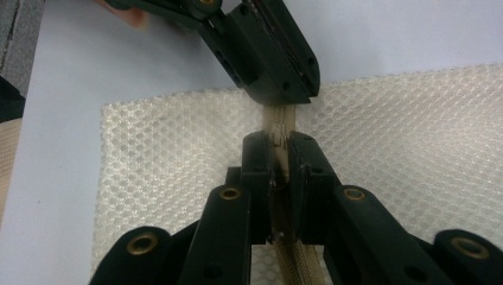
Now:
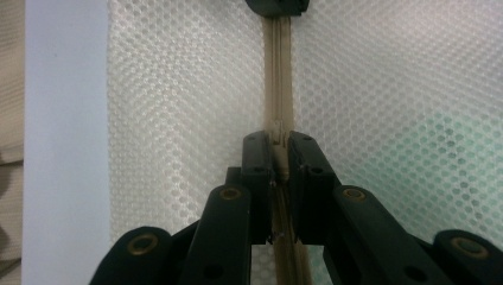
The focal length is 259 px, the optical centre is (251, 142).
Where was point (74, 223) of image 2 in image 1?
out of view
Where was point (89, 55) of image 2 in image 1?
[77, 198]
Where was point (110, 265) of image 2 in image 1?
on the gripper
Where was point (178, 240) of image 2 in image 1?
on the gripper
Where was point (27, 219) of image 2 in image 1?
out of view
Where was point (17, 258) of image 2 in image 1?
out of view
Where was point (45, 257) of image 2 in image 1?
out of view
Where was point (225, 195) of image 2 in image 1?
on the gripper
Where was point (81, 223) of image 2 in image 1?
out of view
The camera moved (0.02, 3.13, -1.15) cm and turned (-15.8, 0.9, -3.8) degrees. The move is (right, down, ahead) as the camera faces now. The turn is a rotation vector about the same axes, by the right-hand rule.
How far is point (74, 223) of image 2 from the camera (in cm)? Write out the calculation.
Match in image 1: out of view, so can't triangulate
Estimated depth: about 12.4 cm
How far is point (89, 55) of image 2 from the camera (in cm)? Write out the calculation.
Match in image 1: (77, 198)
Lens distortion: small
Corrected for the turn = (77, 198) rotated by (15.8, -0.9, 3.8) degrees = (73, 114)
Parallax in y = 114 - 55 = 59 px
Pixels from centre = 114 - 142 = -28 px
Depth = (focal length * move down - pixels from centre * move ahead) / parallax = (259 * 3.13 - (-28) * (-1.15)) / 59 = (810.67 - 32.2) / 59 = 778.47 / 59 = 13.2 cm
